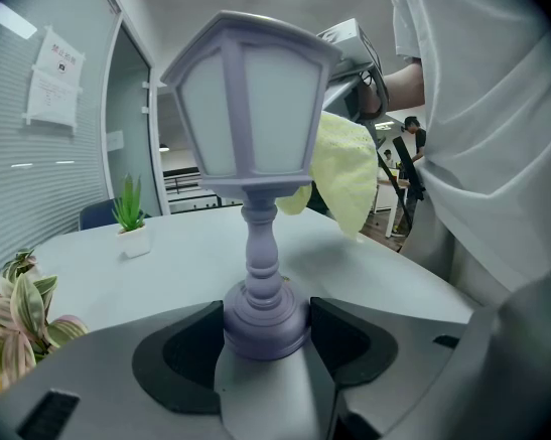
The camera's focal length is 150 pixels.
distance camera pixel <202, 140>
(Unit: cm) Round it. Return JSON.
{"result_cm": 5}
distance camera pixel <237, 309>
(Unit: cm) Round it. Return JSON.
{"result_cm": 8}
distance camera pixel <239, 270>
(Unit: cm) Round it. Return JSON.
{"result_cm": 18}
